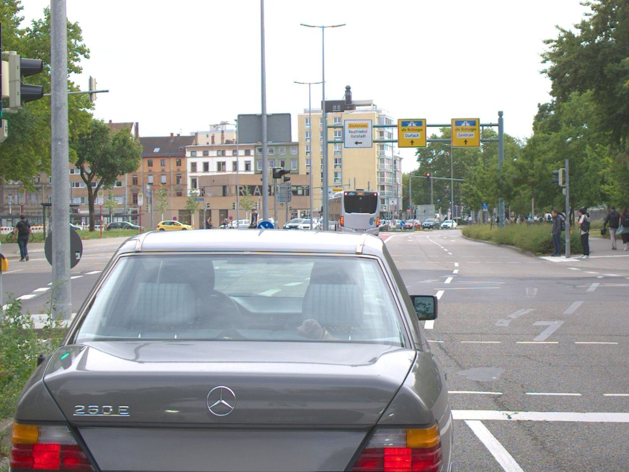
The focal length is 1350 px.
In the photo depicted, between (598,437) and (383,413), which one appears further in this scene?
(598,437)

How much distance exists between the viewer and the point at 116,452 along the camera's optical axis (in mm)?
4499

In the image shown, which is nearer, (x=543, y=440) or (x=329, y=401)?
(x=329, y=401)

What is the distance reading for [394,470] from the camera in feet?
14.8

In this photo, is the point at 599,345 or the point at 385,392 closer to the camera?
the point at 385,392

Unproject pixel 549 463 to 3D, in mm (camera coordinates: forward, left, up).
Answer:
(8375, -1463, -1407)

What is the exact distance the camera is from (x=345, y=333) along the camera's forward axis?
541 centimetres

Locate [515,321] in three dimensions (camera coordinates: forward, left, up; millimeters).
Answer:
(19150, -2860, -1214)

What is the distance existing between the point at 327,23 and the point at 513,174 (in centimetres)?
1353

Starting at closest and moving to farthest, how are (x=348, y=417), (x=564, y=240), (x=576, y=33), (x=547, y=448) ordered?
1. (x=348, y=417)
2. (x=547, y=448)
3. (x=564, y=240)
4. (x=576, y=33)

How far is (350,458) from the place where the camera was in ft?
14.7

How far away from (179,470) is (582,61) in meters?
65.9

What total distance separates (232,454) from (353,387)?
1.51 feet

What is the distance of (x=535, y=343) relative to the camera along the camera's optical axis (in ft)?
53.6

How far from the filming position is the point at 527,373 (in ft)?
43.5

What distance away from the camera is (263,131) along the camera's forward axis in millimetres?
44166

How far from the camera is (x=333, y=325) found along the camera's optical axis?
5528mm

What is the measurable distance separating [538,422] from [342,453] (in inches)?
231

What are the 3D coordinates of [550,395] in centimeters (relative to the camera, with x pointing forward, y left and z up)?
(1164, -204, -137)

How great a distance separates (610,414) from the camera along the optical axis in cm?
1057

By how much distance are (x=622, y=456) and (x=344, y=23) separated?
228 feet

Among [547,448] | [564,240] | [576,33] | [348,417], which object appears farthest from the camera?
[576,33]

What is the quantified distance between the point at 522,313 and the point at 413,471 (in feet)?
54.0
